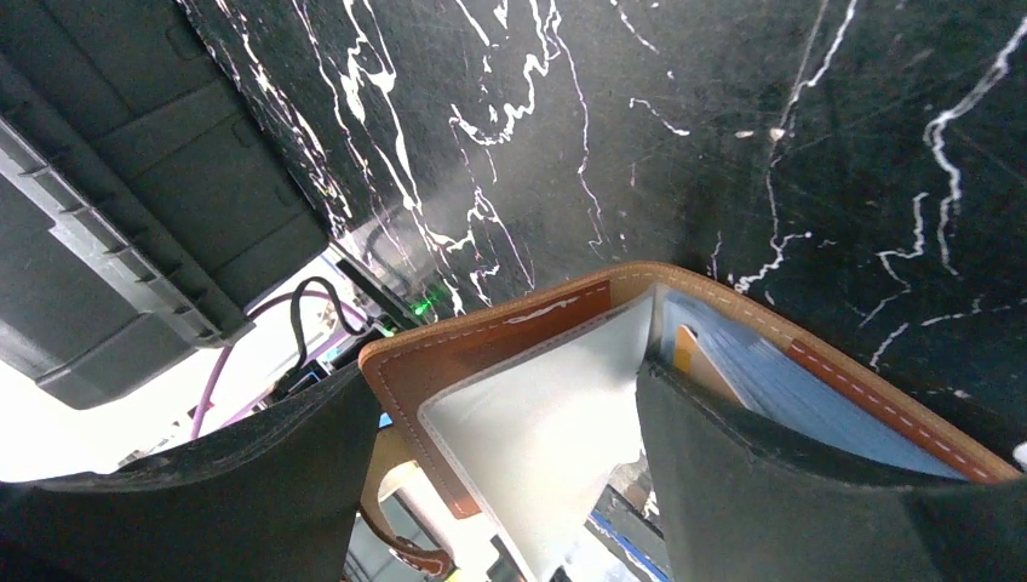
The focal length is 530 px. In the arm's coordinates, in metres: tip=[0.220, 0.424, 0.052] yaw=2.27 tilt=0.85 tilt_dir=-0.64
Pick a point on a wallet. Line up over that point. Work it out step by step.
Wallet: pixel (504, 384)
Going straight down, the gripper lands at: (507, 363)
Gap right in the image: about 0.011 m
Gap up in the image: about 0.023 m, ignoring height (the point only appears below the landing spot because of the viewpoint)
Image right, in the arm's axes = (cos(yaw), sin(yaw)) = (cos(2.27), sin(2.27)) = (-0.644, 0.765)
Image up, in the arm's axes = (-sin(yaw), cos(yaw)) = (-0.765, -0.644)
Move = gap right * image right + gap up * image up = 0.011 * (-0.644, 0.765) + 0.023 * (-0.765, -0.644) = (-0.025, -0.006) m
Target = tip + move = (0.220, 0.424) + (-0.025, -0.006) = (0.195, 0.418) m
Length of the move = sqrt((-0.025)^2 + (-0.006)^2) = 0.026 m
Lined up to begin with (within 0.02 m)? 0.026 >= 0.02, so no
